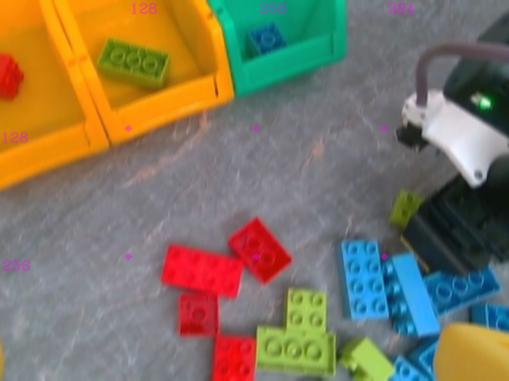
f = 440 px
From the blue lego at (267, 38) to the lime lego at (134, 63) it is 13.5 cm.
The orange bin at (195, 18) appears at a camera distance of 38.5 cm.
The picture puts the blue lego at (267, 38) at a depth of 43.7 cm.
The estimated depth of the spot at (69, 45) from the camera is 34.0 cm.
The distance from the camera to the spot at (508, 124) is 25.1 cm.
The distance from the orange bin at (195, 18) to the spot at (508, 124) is 26.2 cm.
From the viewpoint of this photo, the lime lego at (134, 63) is 41.4 cm away.
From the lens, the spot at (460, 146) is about 31.6 cm away.
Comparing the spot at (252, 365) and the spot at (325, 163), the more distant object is the spot at (325, 163).
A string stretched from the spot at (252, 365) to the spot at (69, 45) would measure 29.3 cm.
